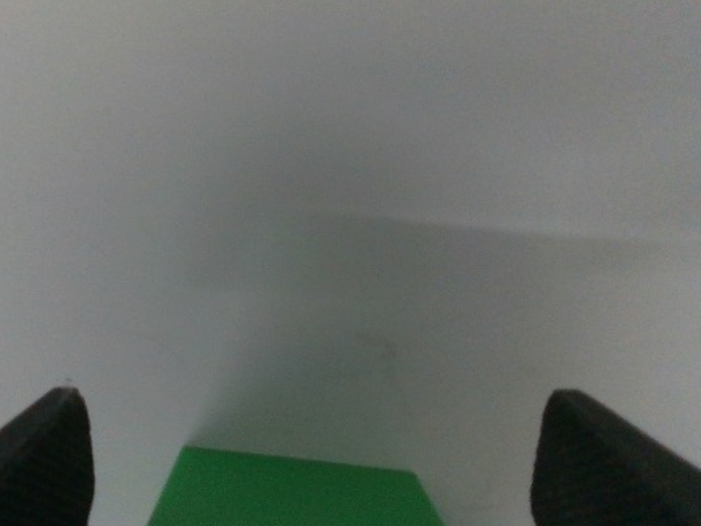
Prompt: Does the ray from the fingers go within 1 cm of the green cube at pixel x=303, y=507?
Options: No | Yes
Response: No

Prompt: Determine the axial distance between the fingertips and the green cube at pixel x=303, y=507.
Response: 0.018 m

